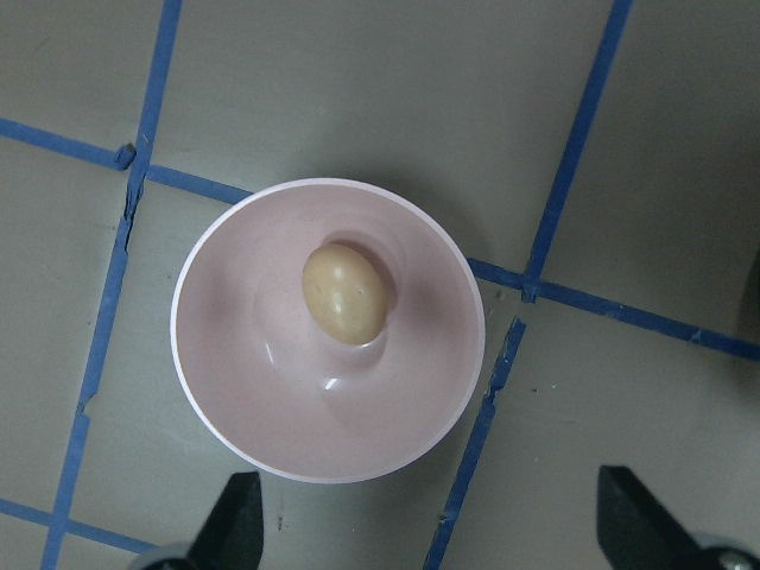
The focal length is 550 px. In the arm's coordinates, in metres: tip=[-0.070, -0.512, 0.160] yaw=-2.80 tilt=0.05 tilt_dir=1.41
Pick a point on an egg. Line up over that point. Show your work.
Egg: pixel (344, 290)
Spot straight below the gripper: (412, 348)
Offset right in the image ≈ -0.036 m
Offset up in the image ≈ 0.037 m
Image right, in the arm's axes = (cos(yaw), sin(yaw)) = (cos(-2.80), sin(-2.80)) = (-0.942, -0.335)
Image up, in the arm's axes = (-sin(yaw), cos(yaw)) = (0.335, -0.942)
Move = offset right · image right + offset up · image up = -0.036 · (-0.942, -0.335) + 0.037 · (0.335, -0.942) = (0.046, -0.023) m
Goal = tip + move = (-0.070, -0.512) + (0.046, -0.023) = (-0.024, -0.535) m
Length of the move = √(0.046² + (-0.023)²) = 0.051 m
Lined up before moving (within 0.02 m)? 0.051 ≥ 0.02, so no
